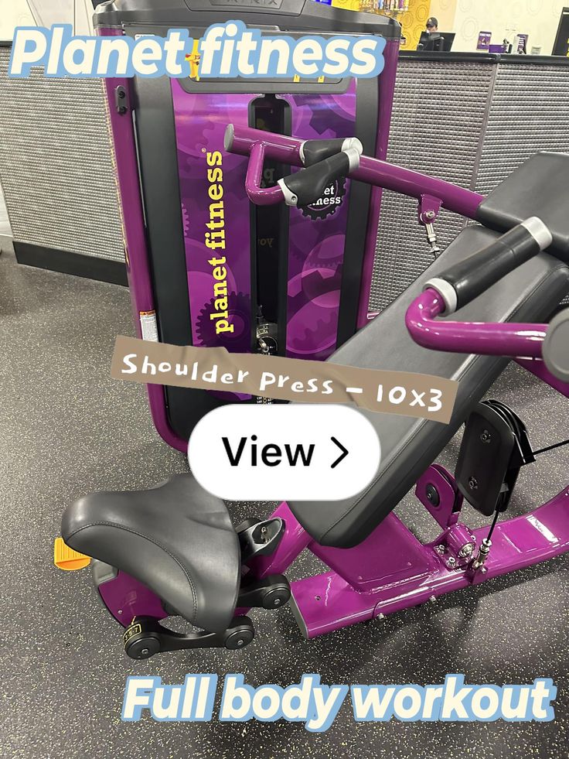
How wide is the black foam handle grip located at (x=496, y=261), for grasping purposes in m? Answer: 0.044 m
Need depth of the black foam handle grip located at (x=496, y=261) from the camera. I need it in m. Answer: 0.963 m
